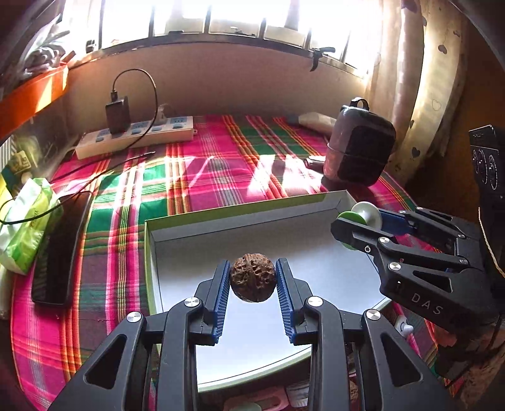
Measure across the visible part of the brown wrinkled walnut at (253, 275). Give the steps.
Actual size ≈ 2.9 cm
Edges: (253, 253), (253, 302)
Size in pixels = 302 - 253 = 49 px
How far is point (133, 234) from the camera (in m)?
0.183
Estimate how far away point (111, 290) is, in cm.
14.0
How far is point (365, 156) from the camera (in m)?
0.256
